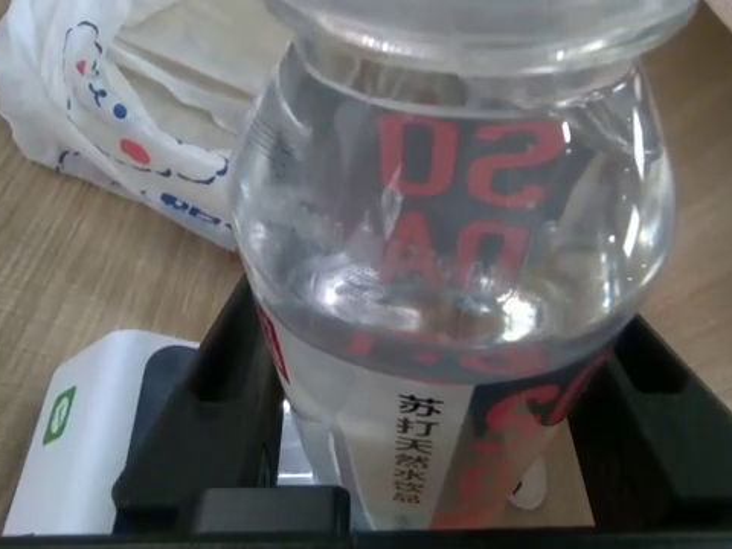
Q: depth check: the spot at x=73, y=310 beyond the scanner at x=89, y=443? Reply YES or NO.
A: YES
